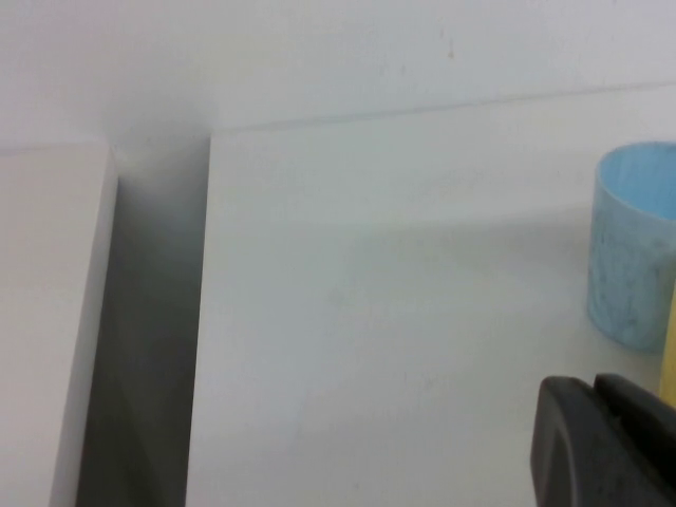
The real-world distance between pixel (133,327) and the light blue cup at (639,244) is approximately 0.531 meters.
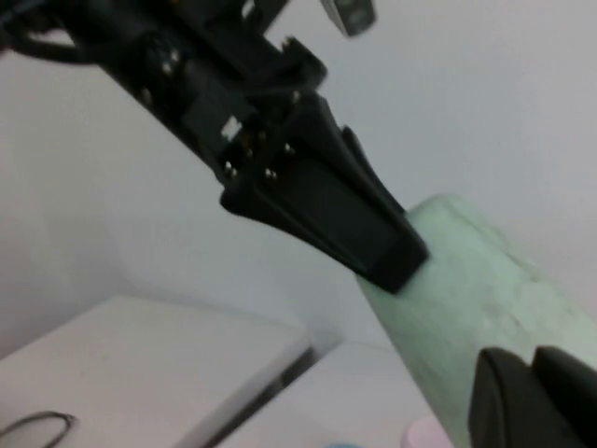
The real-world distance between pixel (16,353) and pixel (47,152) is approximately 0.393 meters.
